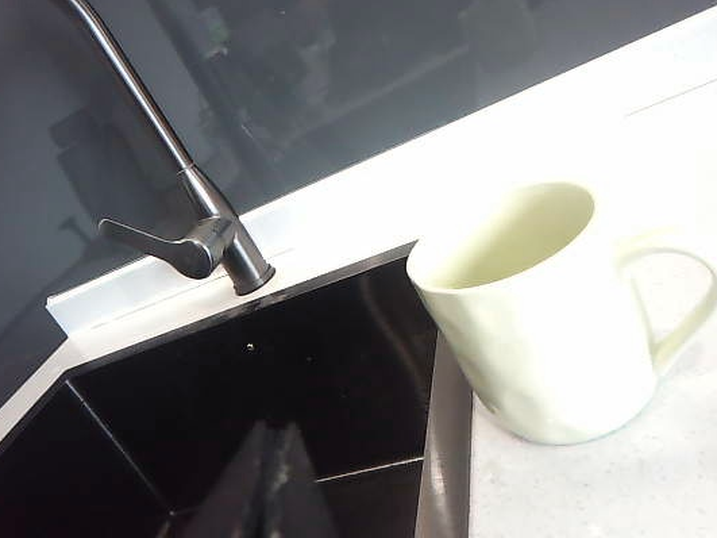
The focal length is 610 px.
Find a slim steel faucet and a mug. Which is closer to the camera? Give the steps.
Slim steel faucet: pixel (218, 239), depth ≈ 59.3 cm
Mug: pixel (534, 302), depth ≈ 23.8 cm
Compare the depths: 23.8 < 59.3
Closer to the camera: mug
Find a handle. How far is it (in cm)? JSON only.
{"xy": [659, 241], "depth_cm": 23.5}
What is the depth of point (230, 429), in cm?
63.1
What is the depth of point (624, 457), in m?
0.252
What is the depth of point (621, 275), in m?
0.249
